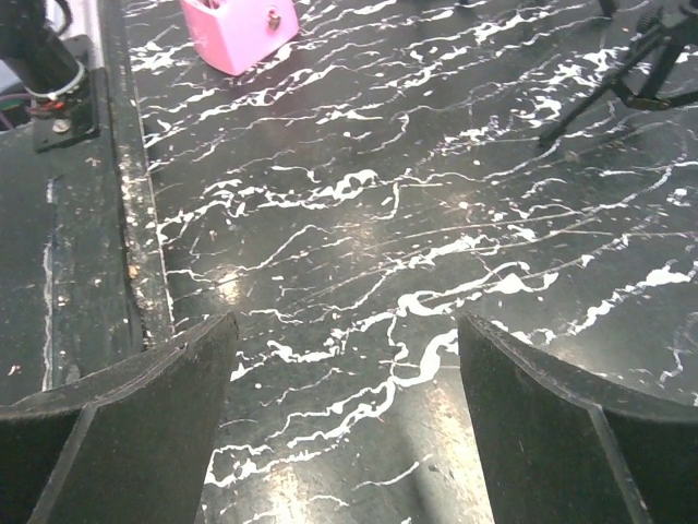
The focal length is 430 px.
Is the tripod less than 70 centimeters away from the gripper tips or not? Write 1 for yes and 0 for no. 1
